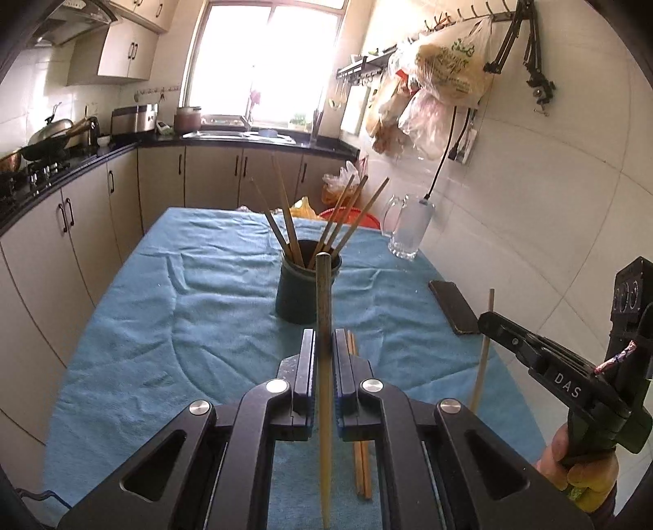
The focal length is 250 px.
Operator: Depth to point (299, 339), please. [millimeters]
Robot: 338 millimeters.
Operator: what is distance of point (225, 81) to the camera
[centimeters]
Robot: About 146.4 centimeters.
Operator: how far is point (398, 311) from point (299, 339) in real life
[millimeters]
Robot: About 197 millimeters.
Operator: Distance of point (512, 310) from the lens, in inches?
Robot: Maybe 18.6 inches.
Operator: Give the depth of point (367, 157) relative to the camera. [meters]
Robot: 1.313 meters, roughly.
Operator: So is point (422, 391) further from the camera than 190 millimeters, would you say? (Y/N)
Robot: Y
